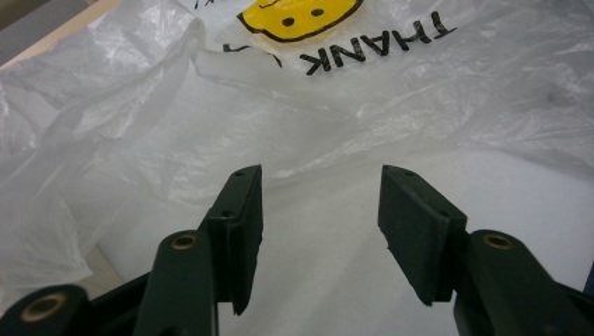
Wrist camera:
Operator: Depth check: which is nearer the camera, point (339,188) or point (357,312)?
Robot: Point (357,312), I think.
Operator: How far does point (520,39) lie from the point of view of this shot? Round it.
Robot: Maybe 23 centimetres.
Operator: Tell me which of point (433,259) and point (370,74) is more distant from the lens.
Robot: Point (370,74), by depth.
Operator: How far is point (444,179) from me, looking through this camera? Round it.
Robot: Roughly 18 centimetres from the viewpoint.
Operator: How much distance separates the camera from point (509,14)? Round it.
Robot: Estimated at 25 centimetres.
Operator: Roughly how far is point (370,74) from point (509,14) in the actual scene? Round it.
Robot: roughly 13 centimetres
